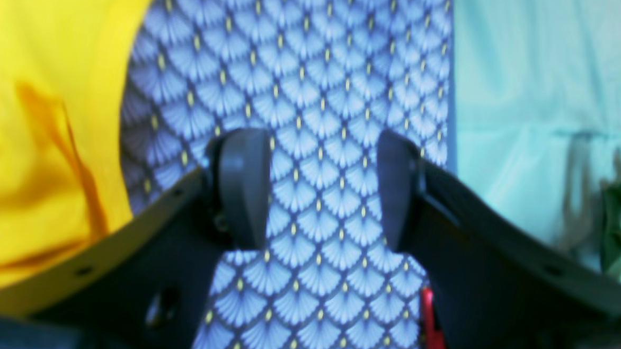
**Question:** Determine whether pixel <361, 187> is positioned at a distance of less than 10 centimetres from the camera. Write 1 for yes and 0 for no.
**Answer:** 0

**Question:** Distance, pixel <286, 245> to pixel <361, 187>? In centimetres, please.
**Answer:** Best guess: 7.5 centimetres.

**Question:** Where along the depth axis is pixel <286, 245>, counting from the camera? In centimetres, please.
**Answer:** Estimated at 21.3 centimetres.

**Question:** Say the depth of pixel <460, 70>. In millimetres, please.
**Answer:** Maybe 283 millimetres.

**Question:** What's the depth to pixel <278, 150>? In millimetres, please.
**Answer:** That's 216 millimetres.

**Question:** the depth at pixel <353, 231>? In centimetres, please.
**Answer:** Its depth is about 22.9 centimetres.

